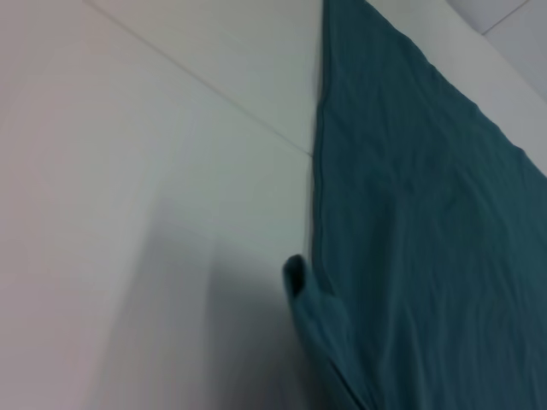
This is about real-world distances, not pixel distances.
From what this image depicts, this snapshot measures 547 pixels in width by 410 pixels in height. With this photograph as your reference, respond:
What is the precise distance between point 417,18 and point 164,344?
0.624 meters

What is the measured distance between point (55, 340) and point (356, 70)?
0.371 m

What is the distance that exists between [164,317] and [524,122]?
76.0 centimetres

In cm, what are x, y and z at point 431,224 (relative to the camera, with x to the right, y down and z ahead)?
(13.5, 1.3, 43.4)

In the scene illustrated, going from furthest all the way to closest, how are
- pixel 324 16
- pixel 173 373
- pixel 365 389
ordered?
pixel 324 16 → pixel 365 389 → pixel 173 373

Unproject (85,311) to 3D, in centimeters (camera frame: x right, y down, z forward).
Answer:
(-7.1, 4.0, 20.5)

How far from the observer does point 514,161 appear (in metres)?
0.664

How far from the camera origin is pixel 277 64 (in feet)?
1.300

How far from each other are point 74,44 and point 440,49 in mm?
565

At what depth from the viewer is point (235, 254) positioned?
27.2 centimetres

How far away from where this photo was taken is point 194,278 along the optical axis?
24.8cm

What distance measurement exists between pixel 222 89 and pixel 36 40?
11.7cm

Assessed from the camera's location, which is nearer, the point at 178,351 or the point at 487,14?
the point at 178,351

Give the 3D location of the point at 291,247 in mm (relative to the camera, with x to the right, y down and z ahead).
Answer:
(14, 23, 306)

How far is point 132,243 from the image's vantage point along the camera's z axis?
233 millimetres

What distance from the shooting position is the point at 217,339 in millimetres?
240

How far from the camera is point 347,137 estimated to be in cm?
41.0

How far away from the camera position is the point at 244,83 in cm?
35.4

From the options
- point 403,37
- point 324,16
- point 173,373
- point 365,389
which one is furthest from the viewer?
point 403,37

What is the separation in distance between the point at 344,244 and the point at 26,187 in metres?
0.193

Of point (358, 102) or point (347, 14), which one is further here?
point (347, 14)

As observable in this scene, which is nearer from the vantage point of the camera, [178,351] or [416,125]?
[178,351]

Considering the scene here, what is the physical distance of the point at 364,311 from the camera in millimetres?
309
